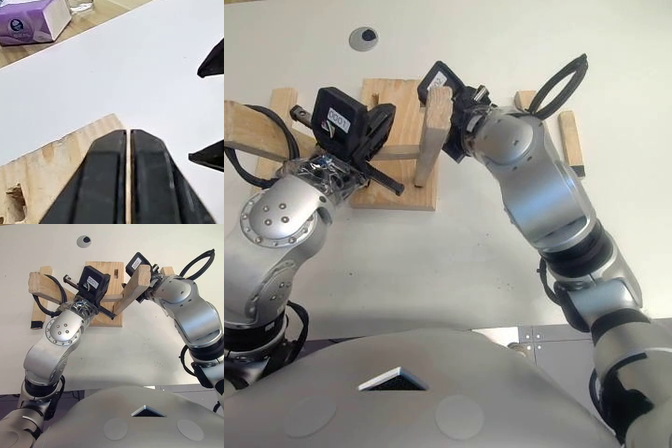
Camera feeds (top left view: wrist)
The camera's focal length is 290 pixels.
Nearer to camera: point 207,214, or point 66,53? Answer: It's point 207,214.
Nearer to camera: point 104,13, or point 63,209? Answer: It's point 63,209.
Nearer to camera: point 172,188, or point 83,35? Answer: It's point 172,188.
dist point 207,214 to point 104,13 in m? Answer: Roughly 0.482 m.
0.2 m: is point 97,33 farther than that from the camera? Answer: yep
